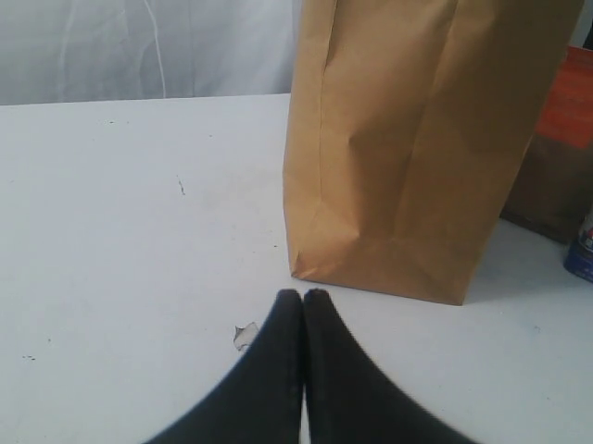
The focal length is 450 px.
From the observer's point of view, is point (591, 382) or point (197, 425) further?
point (591, 382)

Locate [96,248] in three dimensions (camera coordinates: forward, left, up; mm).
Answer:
(398, 172, -41)

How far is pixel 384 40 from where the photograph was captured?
0.869 feet

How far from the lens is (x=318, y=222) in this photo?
35.1 cm

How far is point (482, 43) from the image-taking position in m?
0.25

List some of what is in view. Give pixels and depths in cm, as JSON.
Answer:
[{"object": "small white scrap", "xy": [246, 334], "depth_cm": 33.1}, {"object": "desk", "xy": [111, 204], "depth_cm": 45.6}, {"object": "brown paper bag", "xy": [407, 148], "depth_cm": 29.3}]

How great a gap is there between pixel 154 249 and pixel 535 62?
0.32m

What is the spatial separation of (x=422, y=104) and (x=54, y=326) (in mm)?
290

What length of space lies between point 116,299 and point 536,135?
0.41 metres

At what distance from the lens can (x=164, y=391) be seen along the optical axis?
0.29 metres

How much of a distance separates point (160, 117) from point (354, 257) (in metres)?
0.41

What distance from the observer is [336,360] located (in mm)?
82

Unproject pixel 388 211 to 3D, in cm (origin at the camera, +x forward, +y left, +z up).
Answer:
(32.1, -6.6, -0.7)

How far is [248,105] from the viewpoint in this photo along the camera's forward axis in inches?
27.97

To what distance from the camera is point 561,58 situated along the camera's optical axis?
0.26 m

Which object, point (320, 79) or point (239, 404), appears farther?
point (320, 79)

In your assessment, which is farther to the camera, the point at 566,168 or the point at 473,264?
the point at 566,168

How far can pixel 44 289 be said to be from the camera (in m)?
0.35
